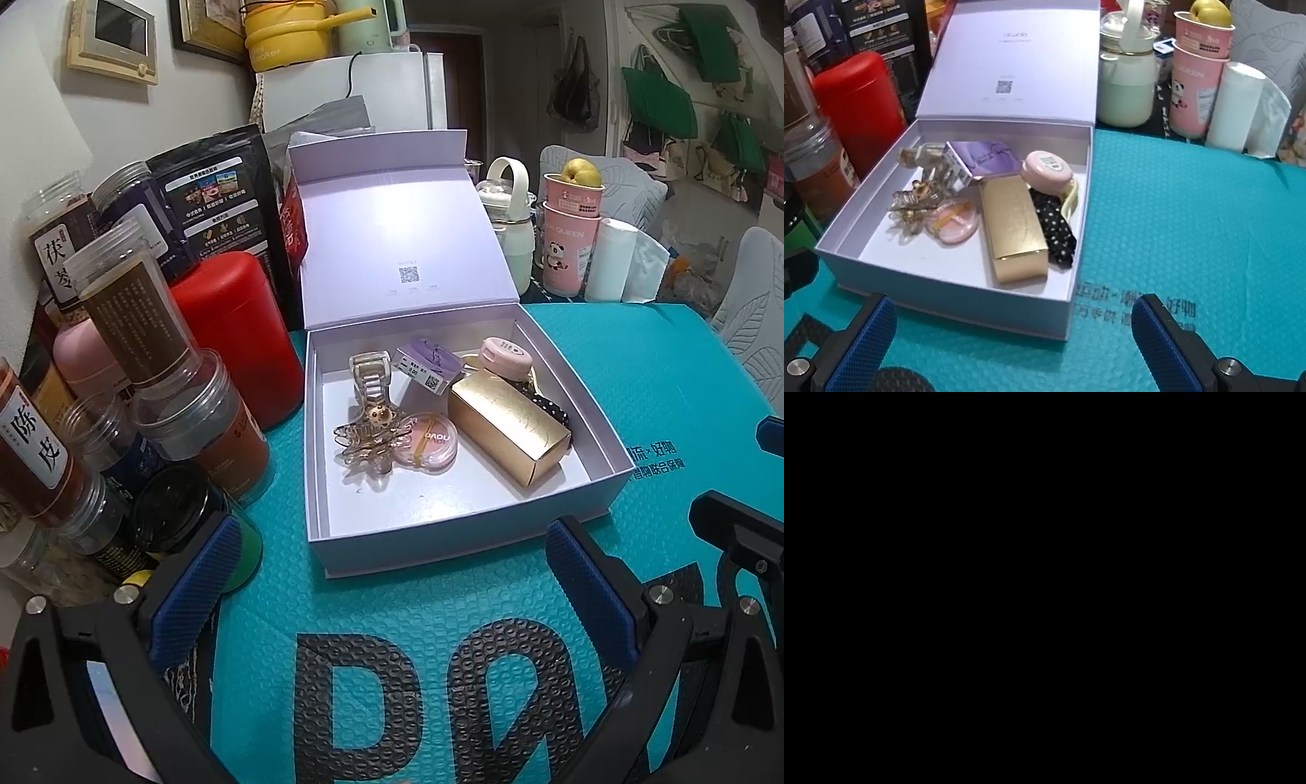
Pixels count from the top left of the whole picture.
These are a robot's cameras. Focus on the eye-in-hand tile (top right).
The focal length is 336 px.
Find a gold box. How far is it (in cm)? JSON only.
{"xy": [1013, 230], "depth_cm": 27.7}
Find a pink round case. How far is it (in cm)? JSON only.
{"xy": [1049, 169], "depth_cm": 31.6}
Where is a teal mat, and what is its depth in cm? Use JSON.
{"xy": [1211, 223], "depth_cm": 31.1}
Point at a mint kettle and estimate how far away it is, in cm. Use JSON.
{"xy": [1126, 81], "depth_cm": 40.5}
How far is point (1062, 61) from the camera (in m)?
0.386
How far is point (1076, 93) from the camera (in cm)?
37.0
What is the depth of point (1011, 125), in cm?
38.3
